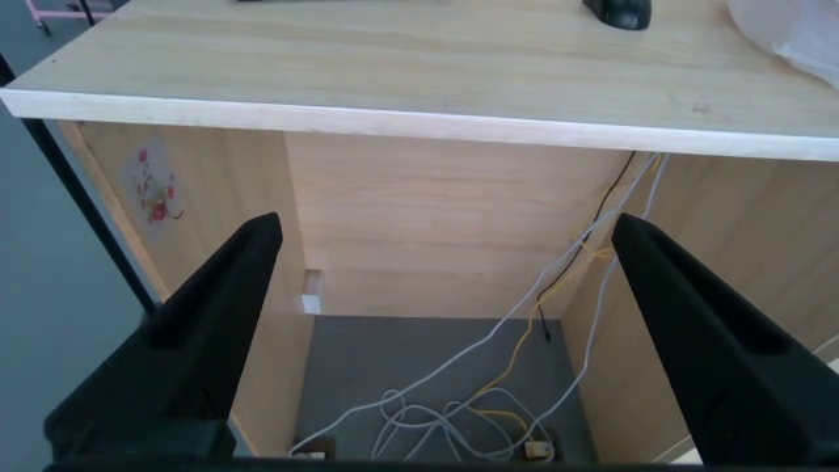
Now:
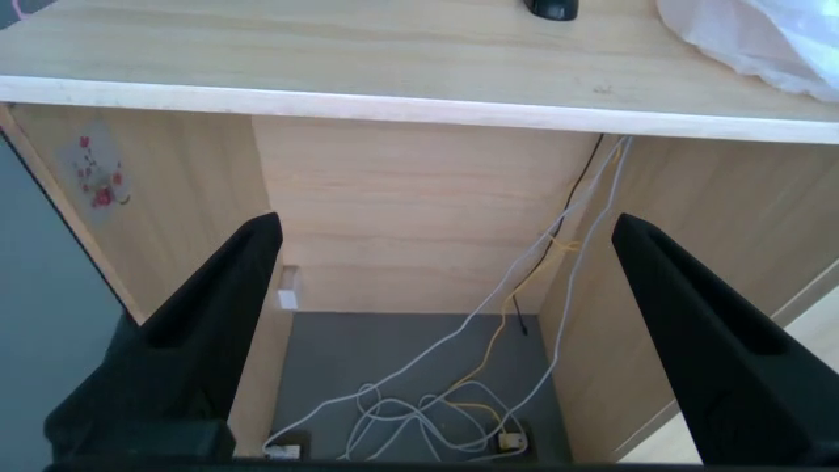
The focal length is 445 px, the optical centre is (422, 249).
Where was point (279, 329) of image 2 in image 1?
[302, 334]
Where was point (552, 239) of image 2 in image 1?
[583, 245]
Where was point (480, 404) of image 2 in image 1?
[506, 411]
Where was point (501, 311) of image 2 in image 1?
[529, 316]
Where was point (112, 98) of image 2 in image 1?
[192, 117]
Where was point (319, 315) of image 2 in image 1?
[340, 319]
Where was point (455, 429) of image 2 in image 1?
[481, 437]
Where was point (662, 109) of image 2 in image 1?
[770, 130]
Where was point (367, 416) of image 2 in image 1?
[392, 423]
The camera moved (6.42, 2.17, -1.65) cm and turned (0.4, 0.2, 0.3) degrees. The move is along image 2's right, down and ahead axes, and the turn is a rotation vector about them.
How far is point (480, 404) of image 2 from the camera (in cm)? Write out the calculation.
Match in image 1: (506, 411)
Lens distortion: small
Corrected for the turn = (506, 411) rotated by (-0.4, -0.2, -0.3) degrees = (505, 414)
Parallax in x = 505 − 480 = 25 px
Pixels from centre = 505 − 422 = 83 px
Depth = (focal length × move right − pixels from centre × move ahead) ÷ parallax = (445 × 6.42 − 83 × (-1.65)) ÷ 25 = (2856.9 − (-136.95)) ÷ 25 = 2993.85 ÷ 25 = 119.8 cm
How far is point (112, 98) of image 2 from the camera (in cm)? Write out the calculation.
Match in image 1: (192, 117)
Lens distortion: small
Corrected for the turn = (192, 117) rotated by (-0.4, -0.2, -0.3) degrees = (190, 121)
Parallax in x = 190 − 112 = 78 px
Pixels from centre = 190 − 422 = -232 px
Depth = (focal length × move right − pixels from centre × move ahead) ÷ parallax = (445 × 6.42 − (-232) × (-1.65)) ÷ 78 = (2856.9 − 382.8) ÷ 78 = 2474.1 ÷ 78 = 31.7 cm
